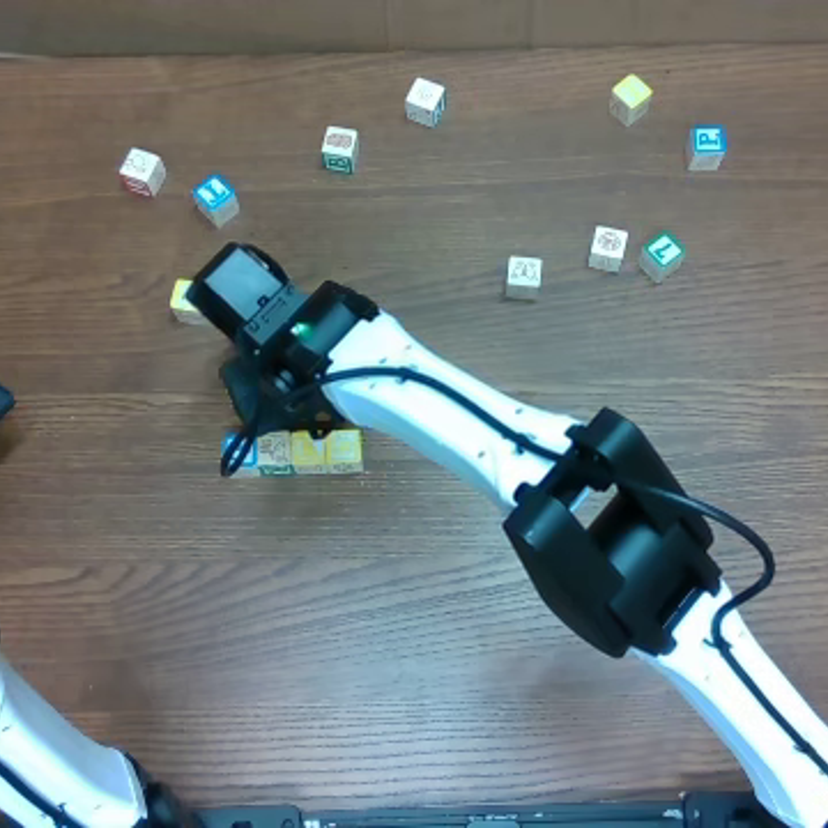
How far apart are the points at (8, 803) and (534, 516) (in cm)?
34.0
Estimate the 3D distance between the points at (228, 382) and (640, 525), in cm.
38.8
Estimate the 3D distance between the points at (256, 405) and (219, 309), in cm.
12.0
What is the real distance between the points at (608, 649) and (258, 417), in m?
0.369
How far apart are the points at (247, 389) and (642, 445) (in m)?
0.388
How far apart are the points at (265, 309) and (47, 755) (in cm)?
31.8
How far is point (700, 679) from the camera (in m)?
0.615
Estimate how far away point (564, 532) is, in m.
0.551
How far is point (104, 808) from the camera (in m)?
0.640
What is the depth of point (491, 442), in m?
0.589
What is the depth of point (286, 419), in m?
0.854
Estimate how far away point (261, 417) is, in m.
0.849
